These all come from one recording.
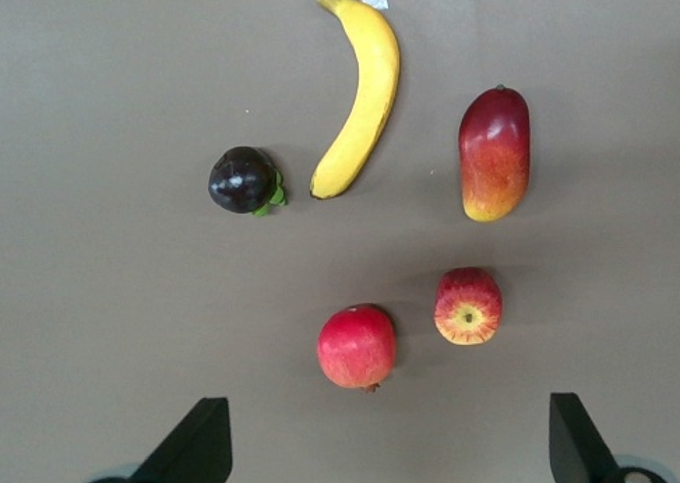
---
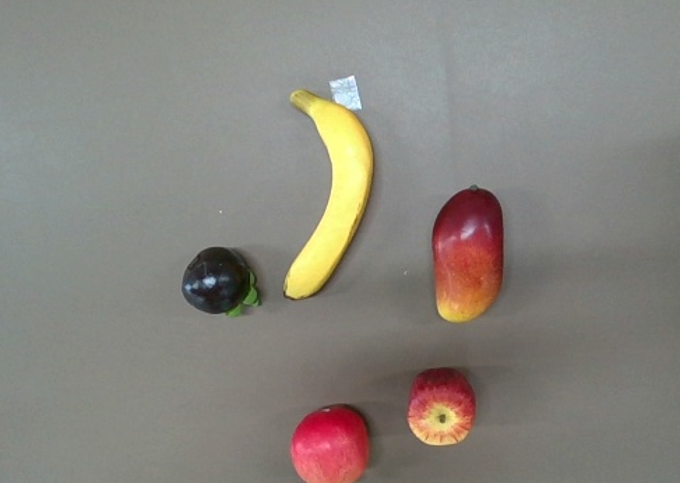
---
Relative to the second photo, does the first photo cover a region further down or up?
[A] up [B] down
[B]

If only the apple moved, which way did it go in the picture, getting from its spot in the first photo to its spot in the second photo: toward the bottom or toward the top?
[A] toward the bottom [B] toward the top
[A]

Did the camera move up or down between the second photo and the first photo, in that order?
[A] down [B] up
[A]

